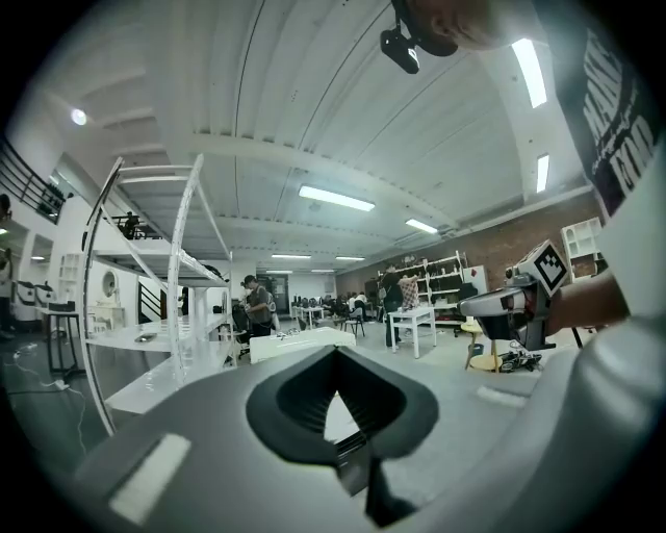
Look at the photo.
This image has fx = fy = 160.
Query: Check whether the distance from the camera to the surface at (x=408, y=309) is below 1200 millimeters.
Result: no
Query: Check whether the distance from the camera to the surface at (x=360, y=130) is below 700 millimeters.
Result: no
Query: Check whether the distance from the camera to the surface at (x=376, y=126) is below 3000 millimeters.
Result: yes
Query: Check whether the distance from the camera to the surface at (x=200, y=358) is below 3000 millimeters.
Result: yes
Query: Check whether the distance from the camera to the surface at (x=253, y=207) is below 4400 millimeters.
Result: yes
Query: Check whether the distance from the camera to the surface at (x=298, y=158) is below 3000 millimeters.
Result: yes
